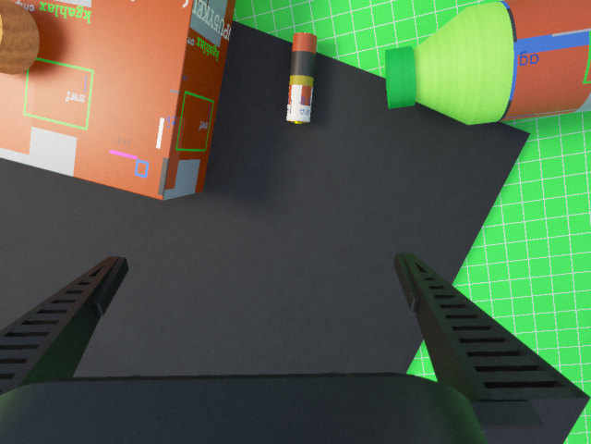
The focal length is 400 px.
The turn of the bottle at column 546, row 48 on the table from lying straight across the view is 6 degrees.
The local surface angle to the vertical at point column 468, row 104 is 35 degrees.
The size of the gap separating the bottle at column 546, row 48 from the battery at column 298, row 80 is 4.2 centimeters.
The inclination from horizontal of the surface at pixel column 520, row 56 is 7 degrees.
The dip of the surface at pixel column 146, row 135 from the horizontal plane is 0 degrees.
